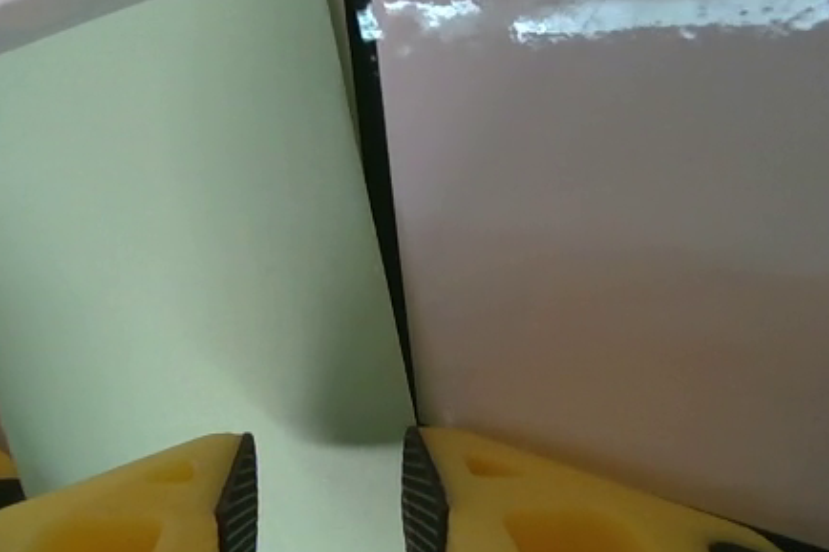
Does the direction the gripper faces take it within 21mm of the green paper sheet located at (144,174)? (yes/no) No
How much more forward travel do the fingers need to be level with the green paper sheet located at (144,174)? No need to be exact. It's 3cm.
